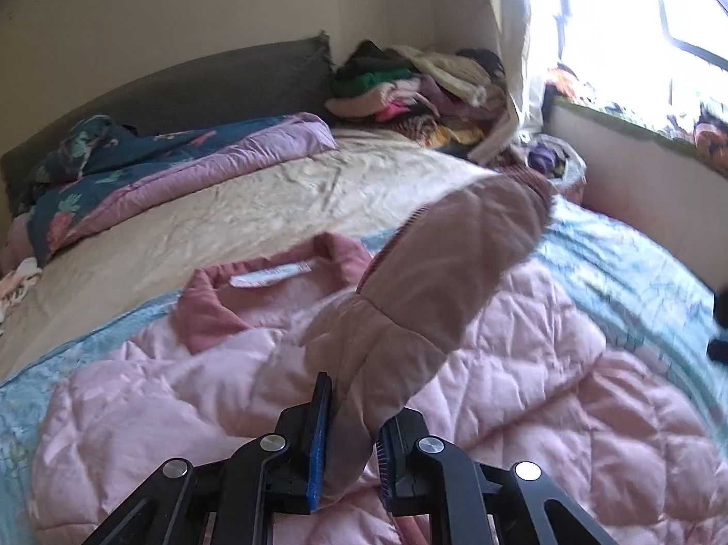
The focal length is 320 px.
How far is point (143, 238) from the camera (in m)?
0.656
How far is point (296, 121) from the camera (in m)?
1.044
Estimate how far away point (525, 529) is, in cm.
4.7
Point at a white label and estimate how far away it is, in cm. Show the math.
Pixel: (269, 276)
Edge pixels: (231, 285), (310, 267)
Span in the image = sqrt((310 - 231)**2 + (285 - 267)**2) = 81 px
Actual span ~ 9.5 cm
Depth = focal length * actual span / span in the image = 320 * 9.5 / 81 = 37.5 cm
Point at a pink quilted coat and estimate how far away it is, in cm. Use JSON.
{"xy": [515, 378], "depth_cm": 20.1}
